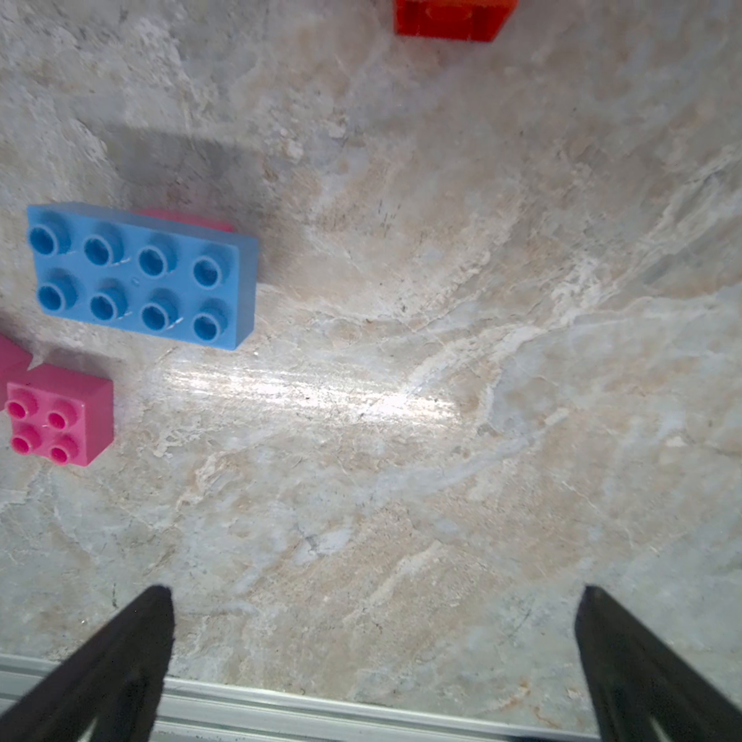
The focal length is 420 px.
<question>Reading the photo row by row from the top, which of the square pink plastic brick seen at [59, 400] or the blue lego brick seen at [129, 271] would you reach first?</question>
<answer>the blue lego brick</answer>
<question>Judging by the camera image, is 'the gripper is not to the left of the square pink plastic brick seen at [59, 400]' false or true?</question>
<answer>true</answer>
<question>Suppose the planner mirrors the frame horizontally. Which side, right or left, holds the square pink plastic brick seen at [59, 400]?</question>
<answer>right</answer>
